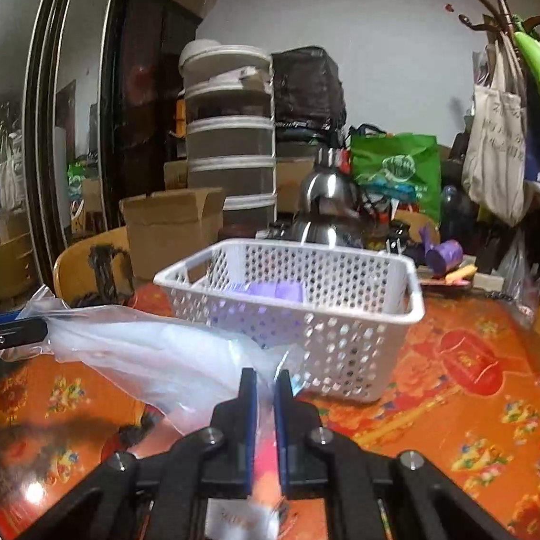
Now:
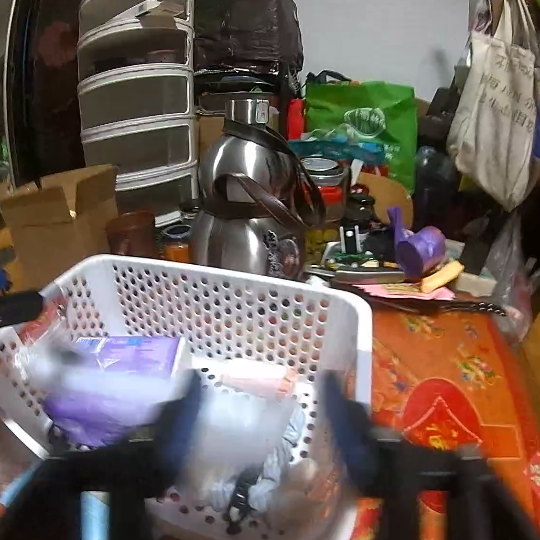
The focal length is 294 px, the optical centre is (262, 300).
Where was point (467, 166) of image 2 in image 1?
[478, 196]
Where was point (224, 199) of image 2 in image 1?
[317, 212]
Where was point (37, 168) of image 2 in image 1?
[124, 189]
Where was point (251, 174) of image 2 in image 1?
[333, 196]
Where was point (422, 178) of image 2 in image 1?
[447, 212]
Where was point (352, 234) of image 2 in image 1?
[395, 245]
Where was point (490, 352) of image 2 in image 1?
[500, 318]
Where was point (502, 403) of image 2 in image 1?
[512, 346]
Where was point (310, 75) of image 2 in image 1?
[352, 129]
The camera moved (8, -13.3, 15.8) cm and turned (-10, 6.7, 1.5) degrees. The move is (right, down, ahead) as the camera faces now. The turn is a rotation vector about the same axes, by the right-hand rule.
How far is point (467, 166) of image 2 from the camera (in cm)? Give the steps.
Match in image 1: (478, 196)
Lens distortion: too large to triangulate
Depth by eye ≈ 49.6 cm
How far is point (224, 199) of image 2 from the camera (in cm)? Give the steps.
Match in image 1: (317, 212)
Lens distortion: too large to triangulate
Depth by eye ≈ 32.0 cm
